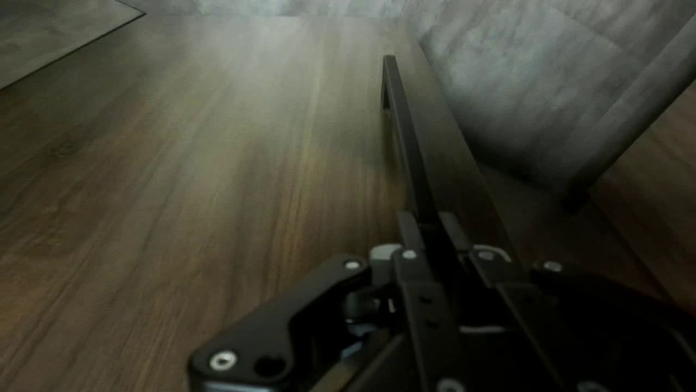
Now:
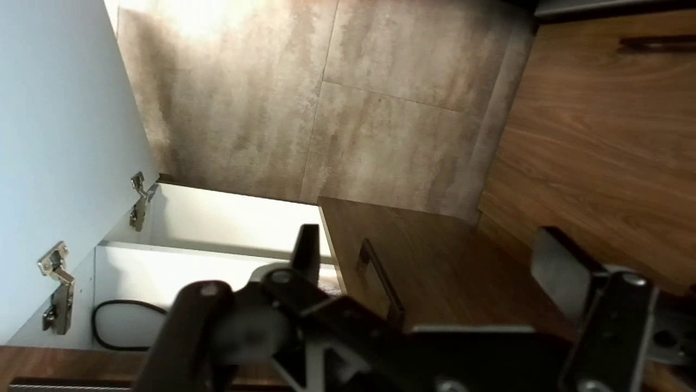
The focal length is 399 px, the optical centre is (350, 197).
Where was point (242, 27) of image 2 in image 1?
out of view
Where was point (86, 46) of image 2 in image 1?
out of view
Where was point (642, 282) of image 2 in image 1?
on the gripper
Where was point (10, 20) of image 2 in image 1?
out of view
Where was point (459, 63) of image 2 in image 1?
out of view
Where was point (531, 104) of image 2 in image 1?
out of view
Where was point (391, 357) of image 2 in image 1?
on the gripper
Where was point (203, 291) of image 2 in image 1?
on the gripper
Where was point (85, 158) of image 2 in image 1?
out of view
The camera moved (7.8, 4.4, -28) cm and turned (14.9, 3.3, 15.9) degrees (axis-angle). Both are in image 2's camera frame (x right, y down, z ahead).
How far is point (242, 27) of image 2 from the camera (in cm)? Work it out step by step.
Match in image 1: out of view, so can't triangulate
Estimated depth ≈ 90.8 cm
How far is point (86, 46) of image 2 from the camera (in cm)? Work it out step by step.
Match in image 1: out of view, so can't triangulate
Estimated depth ≈ 53.8 cm
